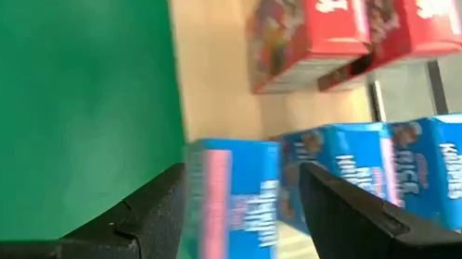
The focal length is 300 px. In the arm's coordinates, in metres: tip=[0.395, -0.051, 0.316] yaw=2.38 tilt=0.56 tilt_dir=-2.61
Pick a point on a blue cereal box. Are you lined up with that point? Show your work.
Blue cereal box: at (233, 166)
Spot straight below the gripper: (225, 179)
Error right in the picture ≈ 0.004 m
Error up in the picture ≈ 0.007 m
Picture right, in the arm's axes = (cos(yaw), sin(yaw)) = (cos(2.38), sin(2.38)) = (-0.724, 0.690)
Picture up, in the arm's axes = (-sin(yaw), cos(yaw)) = (-0.690, -0.724)
Move = error right × picture right + error up × picture up = 0.004 × (-0.724, 0.690) + 0.007 × (-0.690, -0.724) = (-0.008, -0.002) m
New position = tip + move = (0.395, -0.051) + (-0.008, -0.002) = (0.387, -0.053) m
Distance to move = √((-0.008)² + (-0.002)²) = 0.008 m
Lined up (within 0.02 m)? 0.008 < 0.02, so yes
